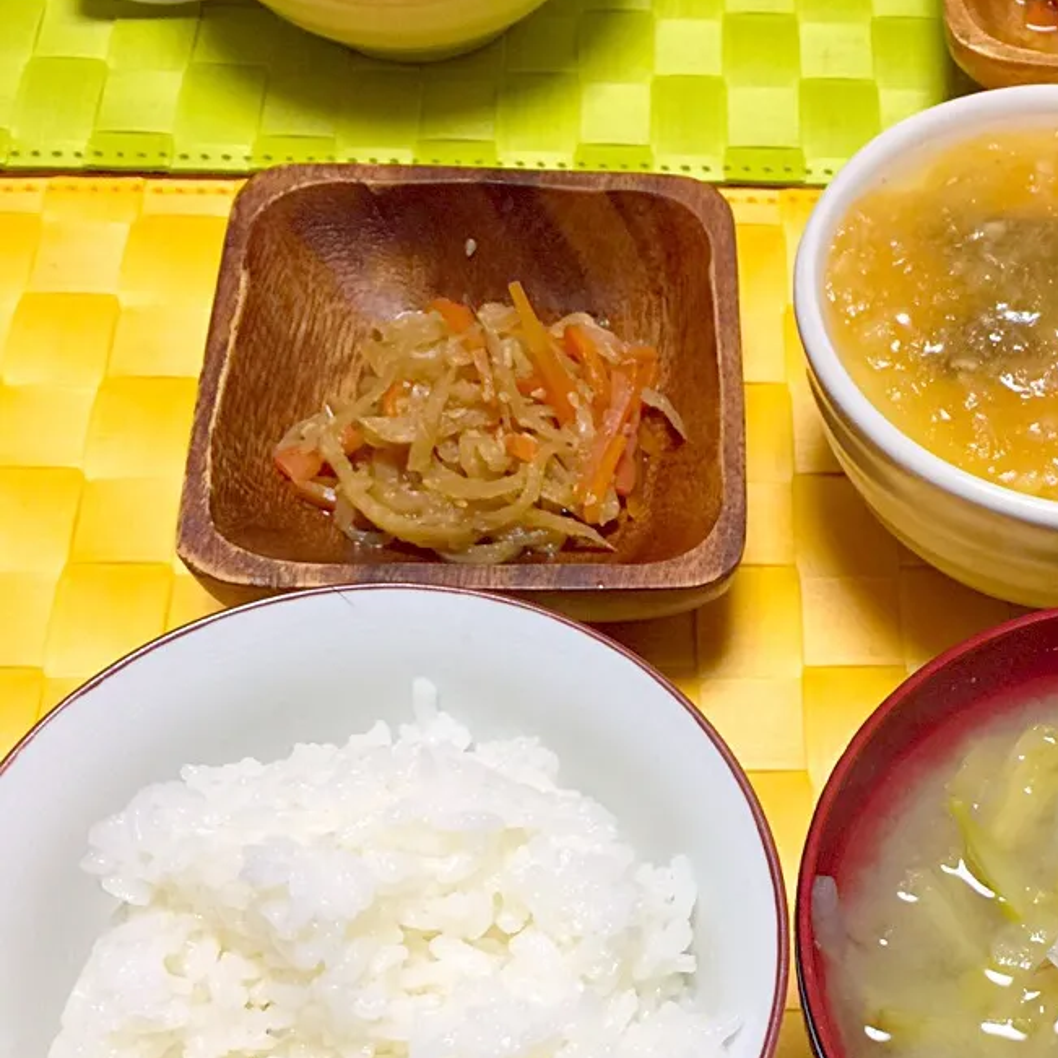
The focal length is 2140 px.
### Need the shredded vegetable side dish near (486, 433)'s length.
7 cm

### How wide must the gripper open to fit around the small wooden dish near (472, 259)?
10 cm

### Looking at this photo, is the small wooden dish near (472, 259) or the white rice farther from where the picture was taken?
The small wooden dish

